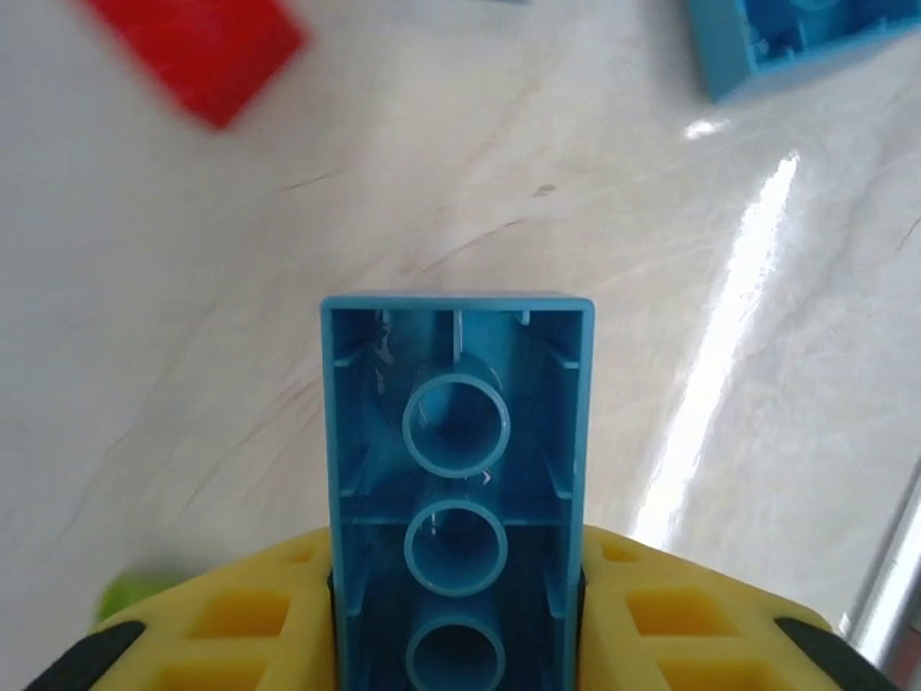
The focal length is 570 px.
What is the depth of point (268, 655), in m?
0.056
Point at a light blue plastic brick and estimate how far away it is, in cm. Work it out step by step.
Location: (458, 395)
Edge pixels: (330, 493), (583, 493)
Span in the image = 583 - 330 = 253 px
True span: about 3.1 cm
Depth = focal length * true span / span in the image = 570 * 3.1 / 253 = 7.0 cm
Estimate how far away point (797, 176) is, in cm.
12.4
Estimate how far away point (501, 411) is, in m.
0.070
